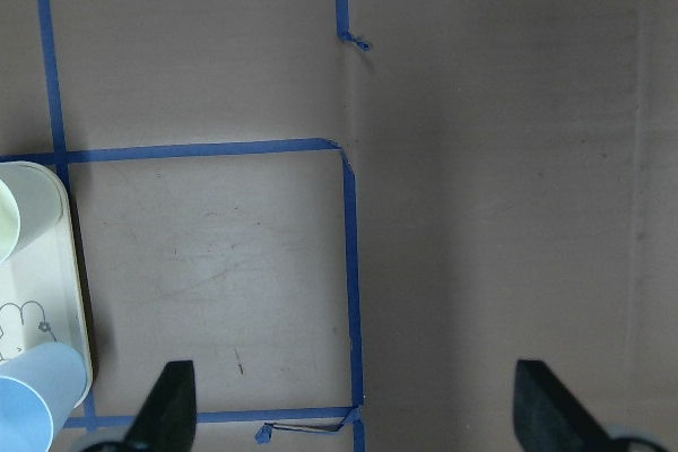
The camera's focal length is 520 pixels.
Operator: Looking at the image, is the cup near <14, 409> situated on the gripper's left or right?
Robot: Relative to my fingers, the cup near <14, 409> is on my left.
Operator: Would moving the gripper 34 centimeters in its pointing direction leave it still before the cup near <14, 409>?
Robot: Nope
